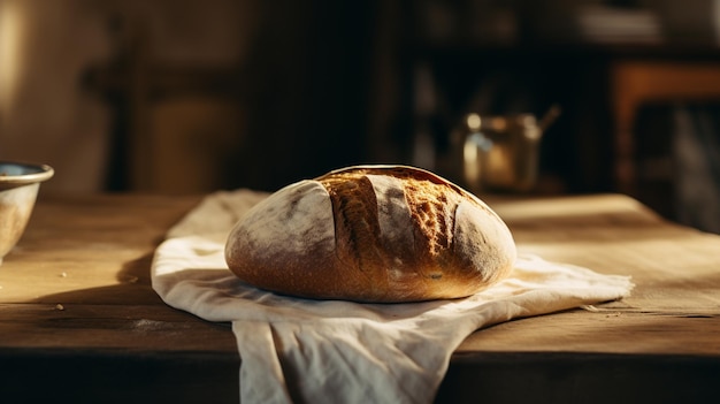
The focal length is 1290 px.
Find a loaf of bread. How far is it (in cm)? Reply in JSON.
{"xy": [370, 237], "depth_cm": 110.7}
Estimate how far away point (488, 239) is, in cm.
113.8
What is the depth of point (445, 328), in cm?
103.9
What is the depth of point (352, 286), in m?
1.100
